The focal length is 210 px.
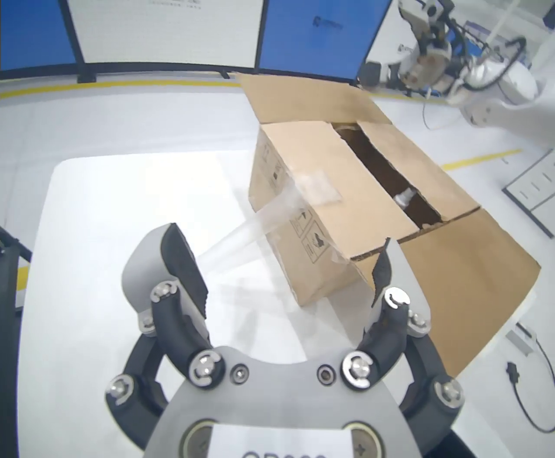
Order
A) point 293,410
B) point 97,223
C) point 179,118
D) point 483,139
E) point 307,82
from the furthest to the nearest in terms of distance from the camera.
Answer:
point 483,139
point 179,118
point 307,82
point 97,223
point 293,410

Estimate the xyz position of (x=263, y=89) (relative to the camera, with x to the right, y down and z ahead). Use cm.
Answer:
(-3.0, -23.2, 33.7)

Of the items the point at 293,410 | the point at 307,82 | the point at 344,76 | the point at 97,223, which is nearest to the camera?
the point at 293,410

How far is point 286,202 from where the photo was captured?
24.1 cm

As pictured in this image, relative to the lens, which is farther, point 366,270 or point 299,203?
point 299,203

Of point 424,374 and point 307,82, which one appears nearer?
point 424,374

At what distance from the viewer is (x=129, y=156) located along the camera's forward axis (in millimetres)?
408

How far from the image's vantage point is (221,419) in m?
0.051

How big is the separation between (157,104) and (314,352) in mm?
1965

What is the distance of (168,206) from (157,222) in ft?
0.128

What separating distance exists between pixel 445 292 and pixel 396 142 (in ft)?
0.929

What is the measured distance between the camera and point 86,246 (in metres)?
0.294

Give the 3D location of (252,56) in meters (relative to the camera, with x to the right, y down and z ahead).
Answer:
(-0.290, -1.663, 1.921)

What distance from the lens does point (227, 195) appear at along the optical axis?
418mm

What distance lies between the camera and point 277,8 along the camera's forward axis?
1.676 metres

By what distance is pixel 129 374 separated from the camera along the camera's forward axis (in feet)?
0.228

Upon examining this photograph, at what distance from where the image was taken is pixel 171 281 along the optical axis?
0.083 m

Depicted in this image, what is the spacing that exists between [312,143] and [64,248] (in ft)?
1.290

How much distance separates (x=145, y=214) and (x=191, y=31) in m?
2.094

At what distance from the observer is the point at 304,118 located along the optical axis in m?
0.333

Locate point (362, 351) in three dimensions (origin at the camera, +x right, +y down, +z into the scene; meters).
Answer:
(0.026, 0.040, 0.066)

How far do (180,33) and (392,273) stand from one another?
2359mm

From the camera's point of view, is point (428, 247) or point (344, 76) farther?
point (344, 76)
